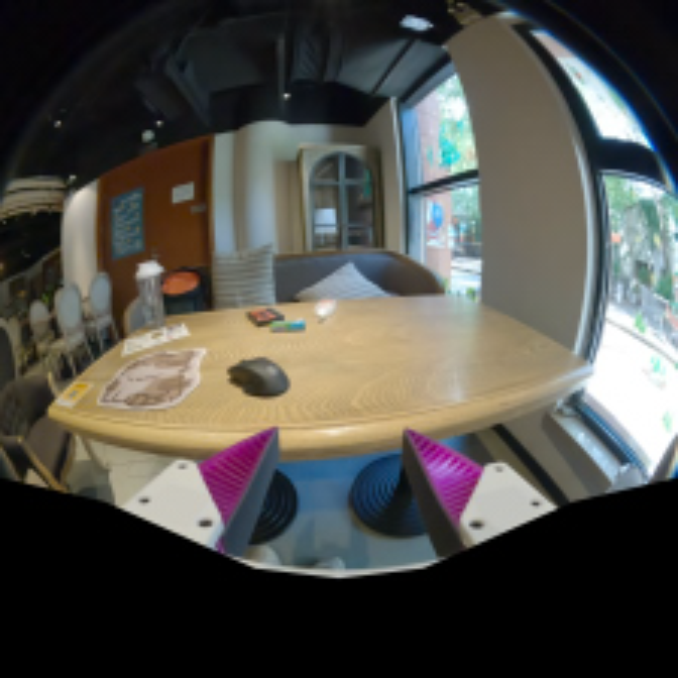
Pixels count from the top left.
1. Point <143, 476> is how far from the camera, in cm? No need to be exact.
106
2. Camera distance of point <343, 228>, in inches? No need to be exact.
103
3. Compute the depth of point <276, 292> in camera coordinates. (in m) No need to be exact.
1.73
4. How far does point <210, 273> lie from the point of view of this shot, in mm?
1655
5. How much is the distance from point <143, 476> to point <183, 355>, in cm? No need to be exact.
124
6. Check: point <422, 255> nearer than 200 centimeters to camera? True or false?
False.
